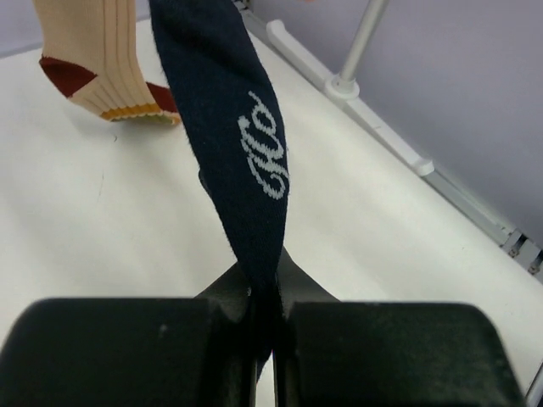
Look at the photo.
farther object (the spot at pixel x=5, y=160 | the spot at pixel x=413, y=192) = spot at pixel x=413, y=192
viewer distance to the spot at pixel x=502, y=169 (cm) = 47.2
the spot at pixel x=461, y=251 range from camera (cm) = 40.0
